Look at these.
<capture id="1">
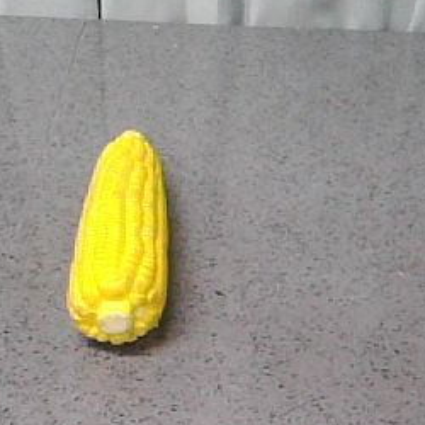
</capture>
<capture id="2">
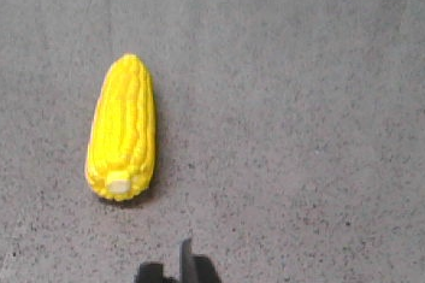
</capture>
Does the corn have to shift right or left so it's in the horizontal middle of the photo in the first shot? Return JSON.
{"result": "right"}
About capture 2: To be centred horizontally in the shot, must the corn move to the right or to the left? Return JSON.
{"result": "right"}
